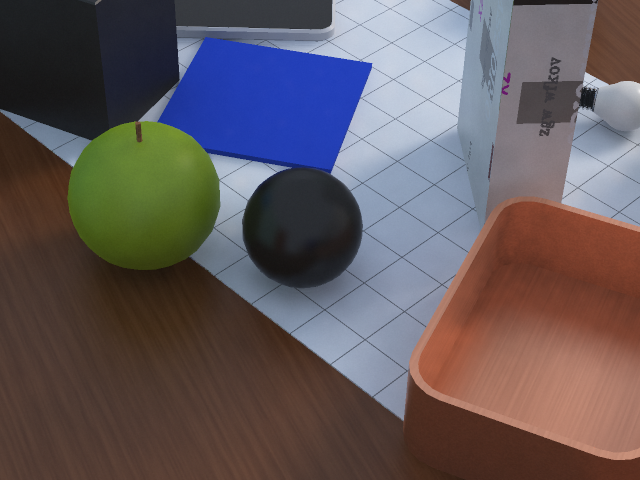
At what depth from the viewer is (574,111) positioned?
613 mm

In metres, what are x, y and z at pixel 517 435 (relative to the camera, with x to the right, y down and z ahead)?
(0.077, 0.077, 0.521)

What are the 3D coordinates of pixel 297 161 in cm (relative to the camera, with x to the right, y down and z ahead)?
(-1.2, -4.1, 70.1)

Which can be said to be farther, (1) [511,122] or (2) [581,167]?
(2) [581,167]

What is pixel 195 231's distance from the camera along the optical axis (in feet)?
2.01

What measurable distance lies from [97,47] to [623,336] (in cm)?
29.4

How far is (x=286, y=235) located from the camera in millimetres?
596

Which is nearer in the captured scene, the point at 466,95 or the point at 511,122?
the point at 511,122

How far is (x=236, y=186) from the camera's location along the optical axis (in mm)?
690

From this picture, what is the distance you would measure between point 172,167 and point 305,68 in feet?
0.60

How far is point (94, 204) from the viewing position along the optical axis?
0.60m

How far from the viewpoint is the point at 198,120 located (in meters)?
0.73

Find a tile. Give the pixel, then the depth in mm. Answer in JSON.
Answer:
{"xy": [267, 103], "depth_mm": 738}

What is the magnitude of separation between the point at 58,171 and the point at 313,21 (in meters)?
0.19

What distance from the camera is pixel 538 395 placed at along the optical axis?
583mm

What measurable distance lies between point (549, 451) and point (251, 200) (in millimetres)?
184

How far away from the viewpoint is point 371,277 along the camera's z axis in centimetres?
64.1

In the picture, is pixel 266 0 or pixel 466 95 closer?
pixel 466 95
